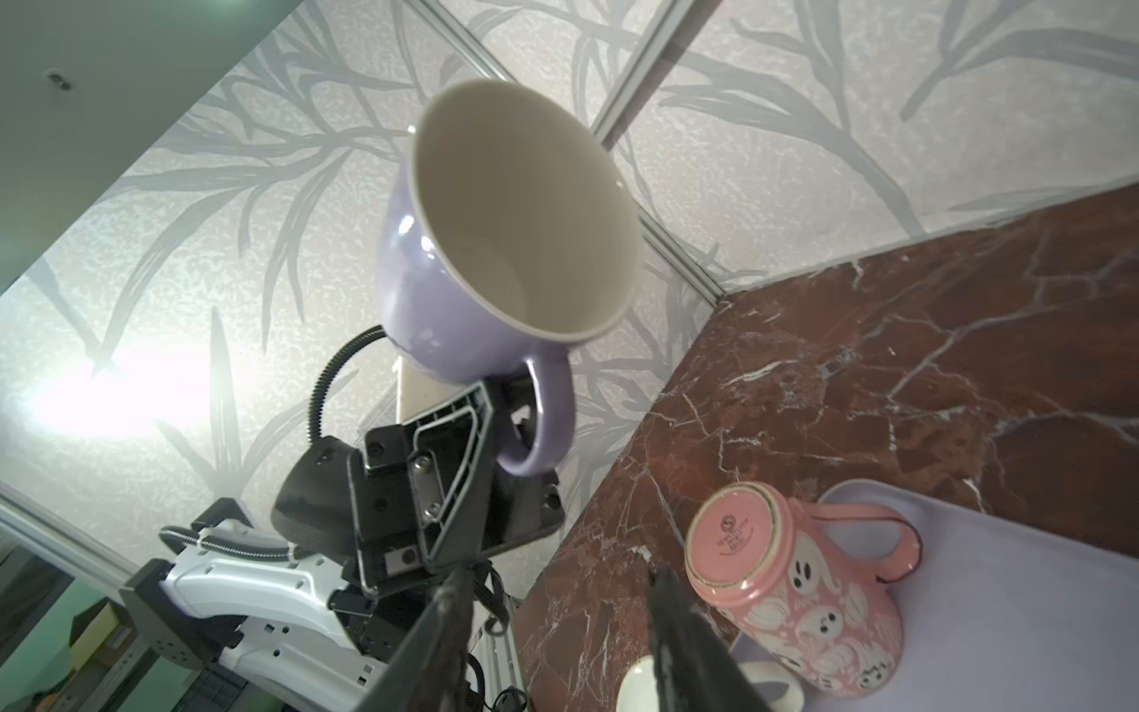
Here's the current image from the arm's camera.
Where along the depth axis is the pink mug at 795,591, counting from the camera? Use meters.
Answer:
About 0.239m.
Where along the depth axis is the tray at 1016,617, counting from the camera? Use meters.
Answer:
About 0.229m.
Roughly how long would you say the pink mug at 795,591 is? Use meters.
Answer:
Looks like 0.143m.
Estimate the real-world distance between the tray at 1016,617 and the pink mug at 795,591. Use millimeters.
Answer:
It's about 121mm.
